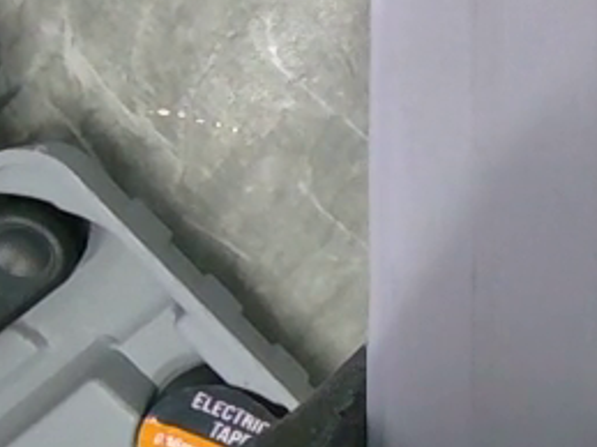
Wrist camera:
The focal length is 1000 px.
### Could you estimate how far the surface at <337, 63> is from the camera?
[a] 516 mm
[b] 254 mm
[b]

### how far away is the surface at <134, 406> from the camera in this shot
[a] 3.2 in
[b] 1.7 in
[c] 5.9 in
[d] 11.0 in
[d]

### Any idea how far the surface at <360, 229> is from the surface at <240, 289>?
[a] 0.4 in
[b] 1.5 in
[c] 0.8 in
[b]

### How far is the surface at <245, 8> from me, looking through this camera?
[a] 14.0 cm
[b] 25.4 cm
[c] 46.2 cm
[b]

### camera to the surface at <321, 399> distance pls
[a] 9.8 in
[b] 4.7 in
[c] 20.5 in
[b]

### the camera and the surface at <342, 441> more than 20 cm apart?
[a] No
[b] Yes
[a]

